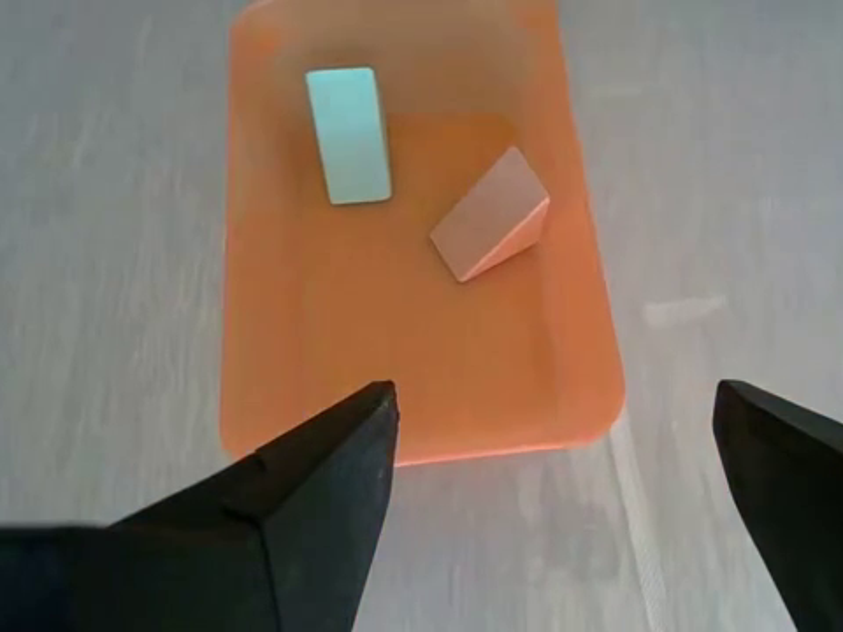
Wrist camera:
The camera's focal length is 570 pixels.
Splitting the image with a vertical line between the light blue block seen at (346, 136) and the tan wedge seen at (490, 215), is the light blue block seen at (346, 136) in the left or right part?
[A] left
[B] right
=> A
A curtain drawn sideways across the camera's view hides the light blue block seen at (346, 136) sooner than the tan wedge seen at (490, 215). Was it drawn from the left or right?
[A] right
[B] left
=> B
